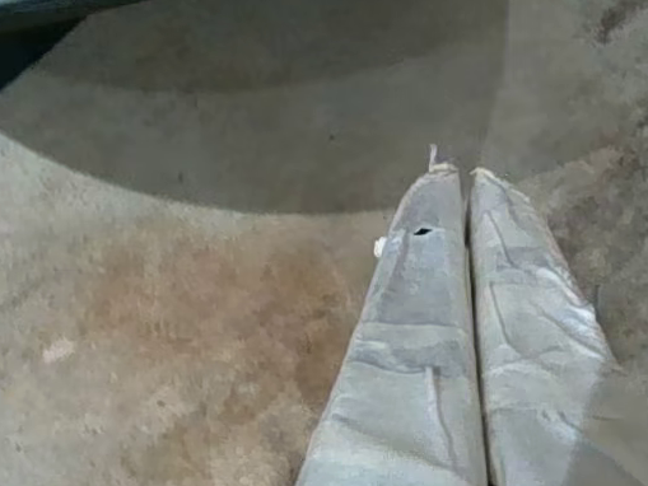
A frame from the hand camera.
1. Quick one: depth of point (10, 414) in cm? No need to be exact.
69 cm
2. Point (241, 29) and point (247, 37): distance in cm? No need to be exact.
1 cm
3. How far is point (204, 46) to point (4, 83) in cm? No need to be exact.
19 cm
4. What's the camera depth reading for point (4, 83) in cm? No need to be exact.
79 cm
